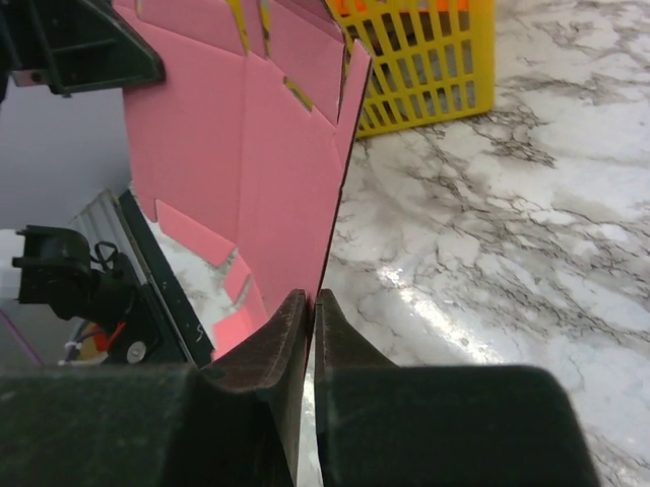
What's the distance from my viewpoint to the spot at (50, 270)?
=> around 42.3 centimeters
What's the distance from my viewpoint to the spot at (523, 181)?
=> around 38.2 centimeters
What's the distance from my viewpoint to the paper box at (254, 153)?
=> around 19.4 centimeters
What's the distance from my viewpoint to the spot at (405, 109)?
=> around 43.5 centimeters
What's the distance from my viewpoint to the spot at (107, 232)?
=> around 65.9 centimeters
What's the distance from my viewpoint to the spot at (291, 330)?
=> around 10.2 centimeters
